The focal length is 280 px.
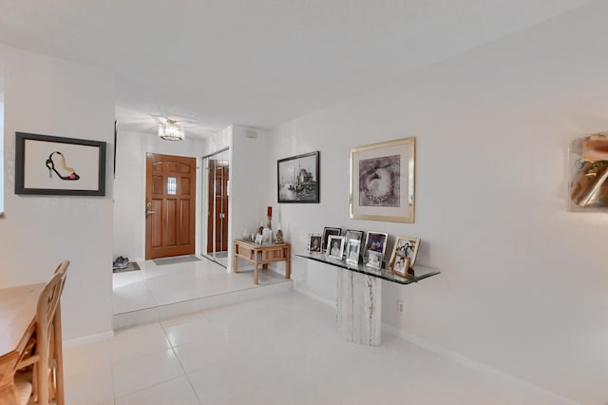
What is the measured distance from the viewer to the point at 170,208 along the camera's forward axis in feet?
17.4

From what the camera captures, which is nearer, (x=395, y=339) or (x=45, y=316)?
(x=45, y=316)

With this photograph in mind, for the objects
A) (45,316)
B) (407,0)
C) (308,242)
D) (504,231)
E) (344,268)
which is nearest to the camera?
(45,316)

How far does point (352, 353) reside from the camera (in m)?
2.35

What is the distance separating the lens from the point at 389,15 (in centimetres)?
177

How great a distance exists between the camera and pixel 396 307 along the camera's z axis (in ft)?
8.80

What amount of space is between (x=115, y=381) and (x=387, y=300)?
2.29 m

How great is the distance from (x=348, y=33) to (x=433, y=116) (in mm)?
1011

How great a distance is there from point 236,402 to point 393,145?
7.83 ft

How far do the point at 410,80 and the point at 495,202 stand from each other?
4.26ft

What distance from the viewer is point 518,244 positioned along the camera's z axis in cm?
194

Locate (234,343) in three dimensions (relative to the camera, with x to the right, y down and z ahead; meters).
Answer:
(-0.61, 1.24, 2.46)

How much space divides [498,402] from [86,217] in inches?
134

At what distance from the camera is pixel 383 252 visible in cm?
261

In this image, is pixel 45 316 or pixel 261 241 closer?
pixel 45 316

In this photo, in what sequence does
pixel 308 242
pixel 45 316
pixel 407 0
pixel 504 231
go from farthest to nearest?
pixel 308 242, pixel 504 231, pixel 407 0, pixel 45 316

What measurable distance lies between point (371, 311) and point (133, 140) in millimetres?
4758

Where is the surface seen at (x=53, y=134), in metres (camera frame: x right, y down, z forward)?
(-2.07, -0.56, 2.32)

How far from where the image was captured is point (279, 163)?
4.26 meters

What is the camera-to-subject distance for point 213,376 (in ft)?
6.60

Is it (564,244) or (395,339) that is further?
(395,339)

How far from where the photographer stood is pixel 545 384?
1812 millimetres

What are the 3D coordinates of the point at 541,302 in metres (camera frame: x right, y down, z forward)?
(1.55, 0.66, 1.84)
